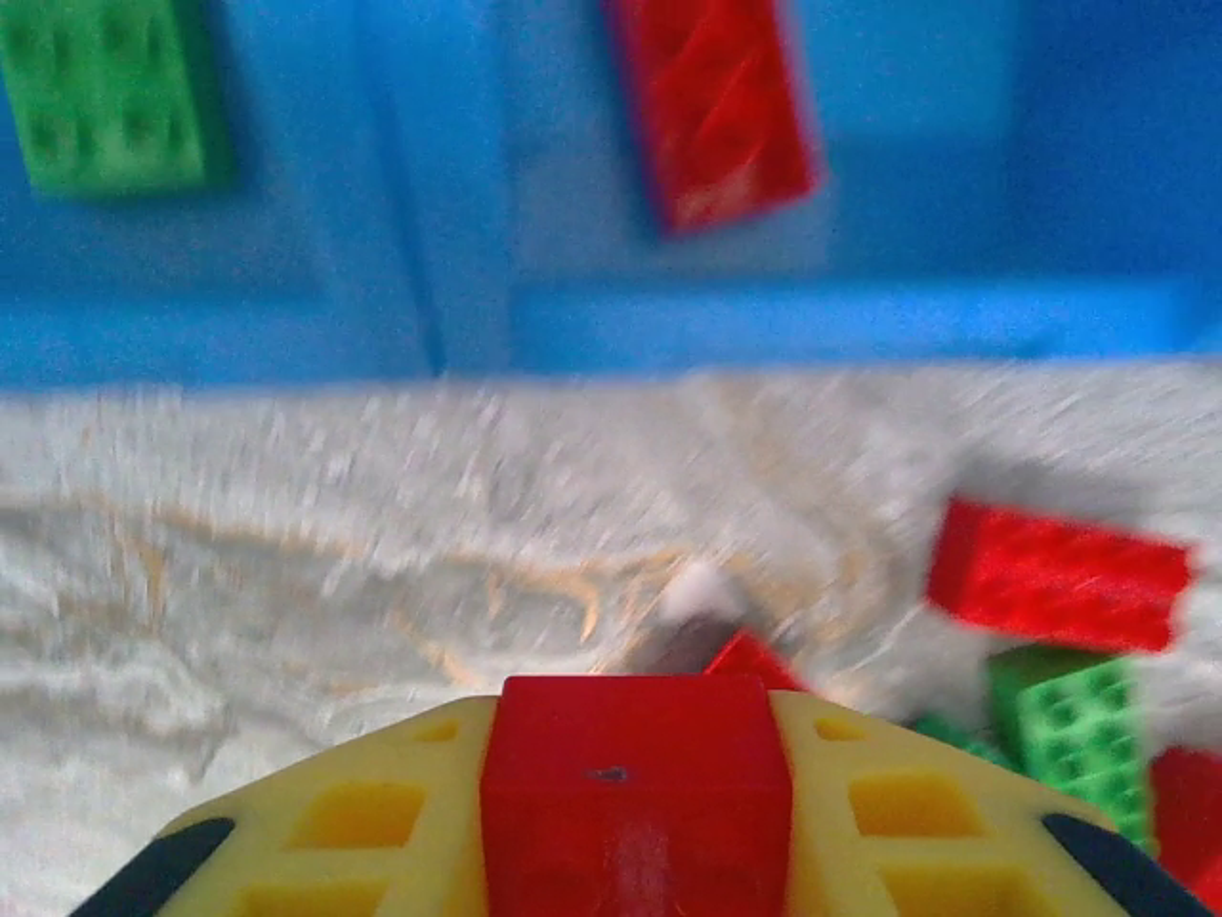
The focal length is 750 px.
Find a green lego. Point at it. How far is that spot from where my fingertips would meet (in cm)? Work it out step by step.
Where the fingertips would meet: at (630, 741), depth ≈ 9.3 cm
Green lego: at (1062, 702), depth ≈ 19.7 cm
Ahead = object depth - fingertip depth = 19.7 - 9.3 = 10.4 cm
Right of the fingertips ≈ 11.6 cm
Down from the fingertips ≈ 2.9 cm
Total distance = √(ahead² + right² + down²) = √(10.4² + 11.6² + 2.9²) = 15.8 cm
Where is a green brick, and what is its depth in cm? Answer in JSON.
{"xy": [107, 77], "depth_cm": 14.0}
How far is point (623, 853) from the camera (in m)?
0.076
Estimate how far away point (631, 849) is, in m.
0.075
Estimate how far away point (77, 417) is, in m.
0.168
